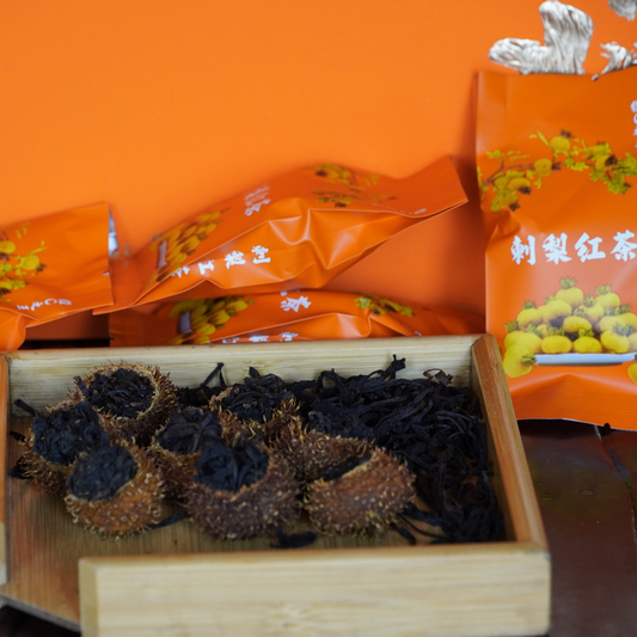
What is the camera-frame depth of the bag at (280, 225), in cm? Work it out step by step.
Edges: (95, 313), (449, 162)
True size across the line of sight ≈ 12.0 cm
Size in the image = √((449 - 95)² + (313 - 162)²) = 385 px
Focal length ≈ 4000 px
Distance from the camera = focal length × true size / size in the image = 4000 × 12.0 / 385 = 124.7 cm
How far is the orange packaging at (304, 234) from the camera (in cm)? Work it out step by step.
Edges: (97, 311), (456, 169)
True size across the line of sight ≈ 12.0 cm
Size in the image = √((456 - 97)² + (311 - 169)²) = 386 px
Distance from the camera = focal length × true size / size in the image = 4000 × 12.0 / 386 = 124.4 cm
